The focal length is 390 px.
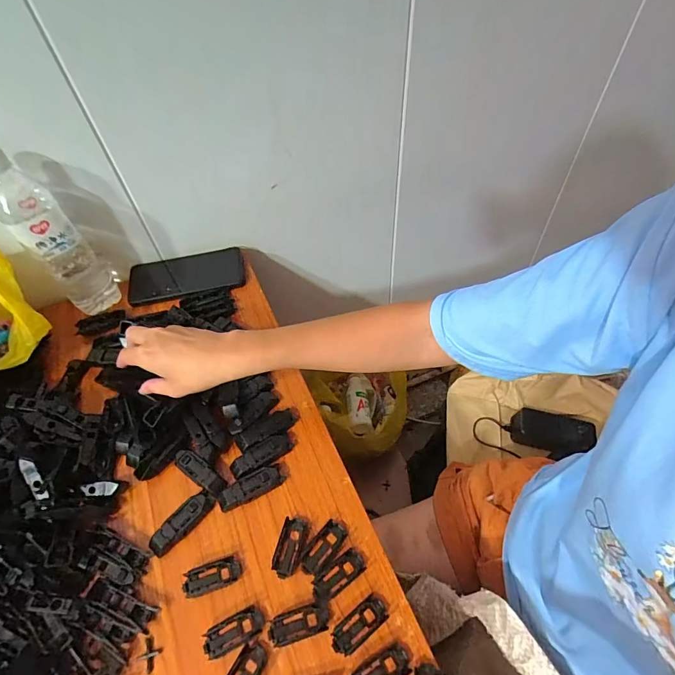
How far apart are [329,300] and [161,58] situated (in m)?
0.48

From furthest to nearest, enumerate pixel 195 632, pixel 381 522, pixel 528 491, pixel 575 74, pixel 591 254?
pixel 575 74 > pixel 381 522 > pixel 528 491 > pixel 195 632 > pixel 591 254

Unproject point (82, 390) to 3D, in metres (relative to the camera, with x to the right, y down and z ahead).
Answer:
(-0.315, 0.067, 0.465)

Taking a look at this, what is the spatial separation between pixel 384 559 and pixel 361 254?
1.879 feet

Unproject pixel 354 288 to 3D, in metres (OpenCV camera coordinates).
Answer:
(0.034, -0.099, 0.820)

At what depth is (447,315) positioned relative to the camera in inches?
13.48

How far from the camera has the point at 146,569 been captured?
1.098 feet

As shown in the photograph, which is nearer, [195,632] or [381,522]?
[195,632]

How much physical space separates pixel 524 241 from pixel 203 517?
89.0 cm

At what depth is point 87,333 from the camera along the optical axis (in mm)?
518

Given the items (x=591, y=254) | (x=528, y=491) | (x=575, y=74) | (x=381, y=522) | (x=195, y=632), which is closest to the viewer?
(x=591, y=254)

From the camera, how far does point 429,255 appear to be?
0.84m

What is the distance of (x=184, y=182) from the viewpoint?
608 mm

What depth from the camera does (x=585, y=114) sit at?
0.73 m

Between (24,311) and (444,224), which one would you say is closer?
(24,311)

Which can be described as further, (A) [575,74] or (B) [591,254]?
(A) [575,74]

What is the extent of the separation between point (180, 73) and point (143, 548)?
49.0cm

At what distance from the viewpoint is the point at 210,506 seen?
36.7 cm

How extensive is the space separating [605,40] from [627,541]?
0.71 m

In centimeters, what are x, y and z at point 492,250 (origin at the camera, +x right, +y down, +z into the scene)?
(35.1, -19.4, 90.9)

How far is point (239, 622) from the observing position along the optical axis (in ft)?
1.01

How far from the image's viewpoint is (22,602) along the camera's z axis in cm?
30.0

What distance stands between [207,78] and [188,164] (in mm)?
169
